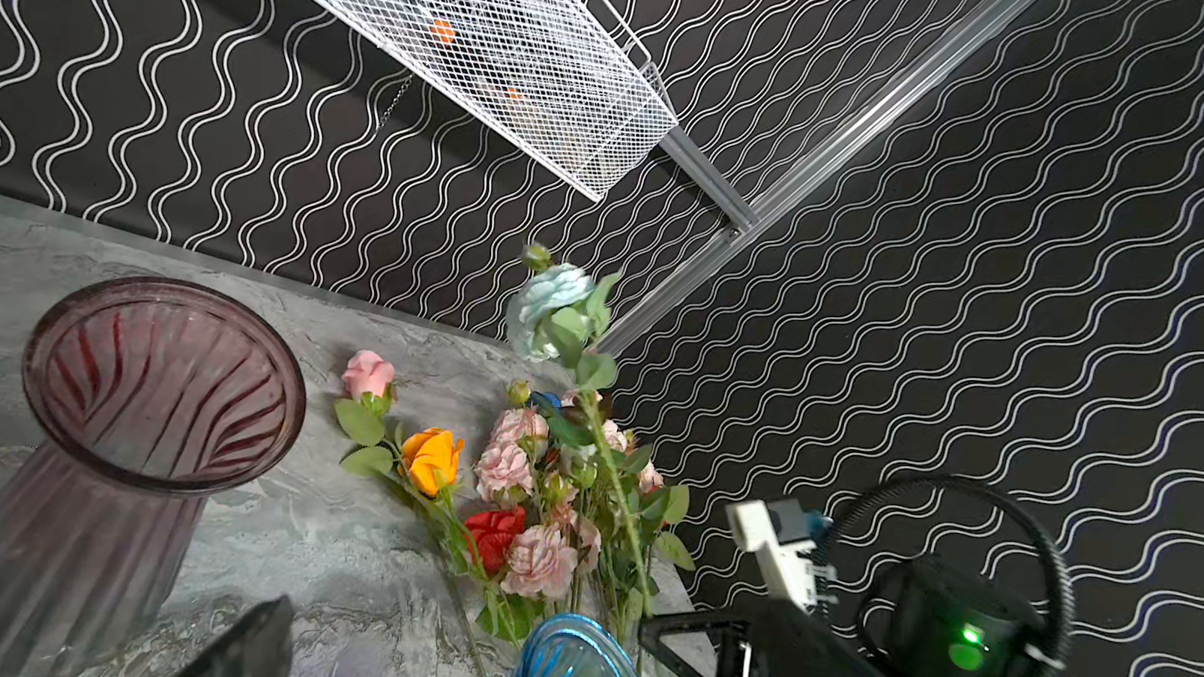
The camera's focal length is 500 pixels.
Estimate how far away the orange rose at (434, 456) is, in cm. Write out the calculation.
Physical span ≈ 6.0 cm
Opposite edges: (417, 433), (453, 482)
Span in pixels = √((453 − 417)² + (482 − 433)²) = 61 px
Depth = focal length × physical span / span in pixels = 500 × 6.0 / 61 = 49.2 cm
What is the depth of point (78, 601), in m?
0.243
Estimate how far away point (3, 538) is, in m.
0.218
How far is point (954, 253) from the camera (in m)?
0.690
